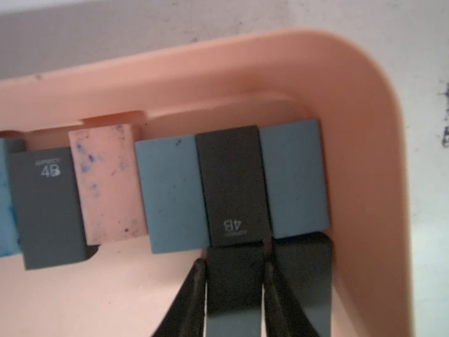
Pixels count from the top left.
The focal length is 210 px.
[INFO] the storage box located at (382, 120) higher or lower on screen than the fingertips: Higher
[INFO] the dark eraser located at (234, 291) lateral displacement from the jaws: Left: 0.1 cm
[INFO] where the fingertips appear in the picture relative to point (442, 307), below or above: Above
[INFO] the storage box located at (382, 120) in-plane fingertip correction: Right: 4.0 cm, up: 6.9 cm
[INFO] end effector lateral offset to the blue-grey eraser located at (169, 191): Left: 2.7 cm
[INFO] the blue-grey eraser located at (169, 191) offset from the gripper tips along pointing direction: 0.5 cm
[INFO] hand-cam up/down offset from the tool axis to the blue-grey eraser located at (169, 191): Up: 3.6 cm
